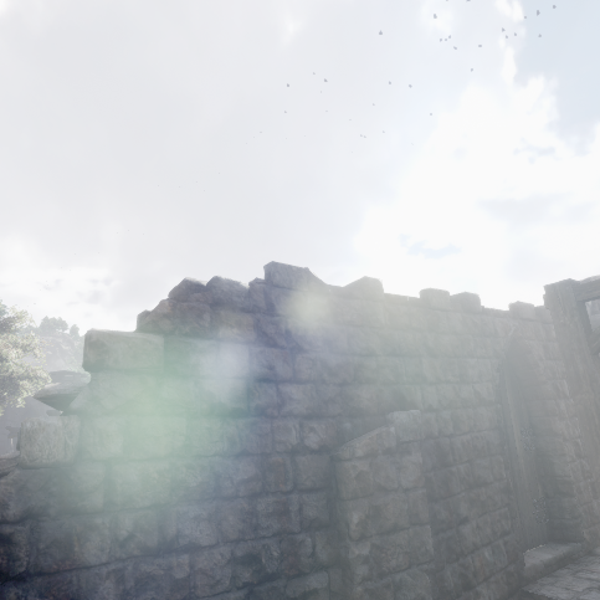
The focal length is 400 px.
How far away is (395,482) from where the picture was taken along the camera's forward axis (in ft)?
16.0

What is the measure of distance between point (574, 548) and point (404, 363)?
529cm

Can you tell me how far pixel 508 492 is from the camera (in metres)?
6.76

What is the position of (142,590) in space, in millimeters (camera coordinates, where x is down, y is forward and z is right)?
(2532, 3162, -1369)

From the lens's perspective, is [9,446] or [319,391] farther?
[9,446]

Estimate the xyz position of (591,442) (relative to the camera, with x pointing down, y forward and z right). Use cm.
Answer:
(164, 460, 328)

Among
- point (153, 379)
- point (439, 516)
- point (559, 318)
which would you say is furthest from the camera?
point (439, 516)

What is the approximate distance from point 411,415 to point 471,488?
6.73ft

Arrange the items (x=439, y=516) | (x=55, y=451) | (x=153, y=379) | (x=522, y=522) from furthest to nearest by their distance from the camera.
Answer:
(x=522, y=522), (x=439, y=516), (x=153, y=379), (x=55, y=451)

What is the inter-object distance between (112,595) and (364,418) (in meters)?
3.40

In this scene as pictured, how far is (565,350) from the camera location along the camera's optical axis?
4.94 meters

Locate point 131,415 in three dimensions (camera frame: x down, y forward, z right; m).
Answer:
(1.11, 3.58, -1.60)

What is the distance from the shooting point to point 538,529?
748 centimetres

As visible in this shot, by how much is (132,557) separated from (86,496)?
67cm

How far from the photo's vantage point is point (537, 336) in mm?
8776

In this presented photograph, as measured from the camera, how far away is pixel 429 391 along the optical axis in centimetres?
621

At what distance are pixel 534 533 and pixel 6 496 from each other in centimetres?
857

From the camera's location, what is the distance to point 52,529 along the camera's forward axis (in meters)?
2.94

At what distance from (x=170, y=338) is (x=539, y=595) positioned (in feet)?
22.4

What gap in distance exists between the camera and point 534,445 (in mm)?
8138

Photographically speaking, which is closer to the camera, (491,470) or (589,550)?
(491,470)

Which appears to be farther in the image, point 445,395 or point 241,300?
point 445,395

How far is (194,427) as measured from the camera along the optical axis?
12.8 feet
